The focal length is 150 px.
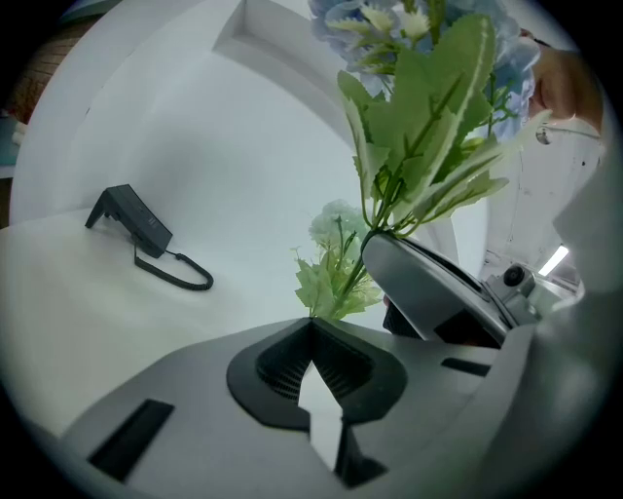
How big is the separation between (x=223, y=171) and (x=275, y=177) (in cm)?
14.9

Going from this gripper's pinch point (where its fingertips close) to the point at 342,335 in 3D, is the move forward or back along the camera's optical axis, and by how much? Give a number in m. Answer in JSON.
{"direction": "back", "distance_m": 0.033}

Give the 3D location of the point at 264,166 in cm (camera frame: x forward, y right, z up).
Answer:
(38.0, -13.5, 23.1)

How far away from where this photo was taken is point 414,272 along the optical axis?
0.06 metres

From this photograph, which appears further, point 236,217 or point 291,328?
point 236,217

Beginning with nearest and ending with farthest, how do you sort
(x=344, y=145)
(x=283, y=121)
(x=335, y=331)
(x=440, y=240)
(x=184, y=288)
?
(x=335, y=331), (x=184, y=288), (x=283, y=121), (x=344, y=145), (x=440, y=240)

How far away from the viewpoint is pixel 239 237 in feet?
1.33

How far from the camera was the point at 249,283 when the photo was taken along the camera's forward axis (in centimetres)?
43.0

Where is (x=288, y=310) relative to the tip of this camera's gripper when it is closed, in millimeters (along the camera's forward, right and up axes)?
(309, -77, -139)

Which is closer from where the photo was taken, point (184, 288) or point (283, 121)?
point (184, 288)

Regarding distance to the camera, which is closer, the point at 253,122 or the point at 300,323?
the point at 300,323

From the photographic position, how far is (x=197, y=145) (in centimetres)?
28.9

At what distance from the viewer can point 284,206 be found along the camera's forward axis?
0.44 m

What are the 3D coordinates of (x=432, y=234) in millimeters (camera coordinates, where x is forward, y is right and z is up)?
(870, 862, 88)

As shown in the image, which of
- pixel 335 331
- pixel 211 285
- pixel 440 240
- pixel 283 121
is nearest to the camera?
pixel 335 331

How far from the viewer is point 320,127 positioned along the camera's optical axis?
0.40 metres

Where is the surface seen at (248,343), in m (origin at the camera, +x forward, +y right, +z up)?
(0.067, -0.034, -0.052)

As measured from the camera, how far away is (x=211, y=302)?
0.26 m

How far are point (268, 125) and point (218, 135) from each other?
0.14 m

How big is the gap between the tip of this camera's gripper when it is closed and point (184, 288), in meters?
0.30

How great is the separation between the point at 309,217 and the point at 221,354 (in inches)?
17.74

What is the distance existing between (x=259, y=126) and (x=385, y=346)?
1.699 ft

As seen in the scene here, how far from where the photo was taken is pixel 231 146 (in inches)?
12.91

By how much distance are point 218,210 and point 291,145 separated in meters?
0.28

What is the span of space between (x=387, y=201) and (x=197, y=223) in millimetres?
454

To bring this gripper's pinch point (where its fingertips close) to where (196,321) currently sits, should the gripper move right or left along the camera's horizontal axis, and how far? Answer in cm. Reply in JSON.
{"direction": "left", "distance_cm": 20.9}

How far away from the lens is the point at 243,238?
0.41 m
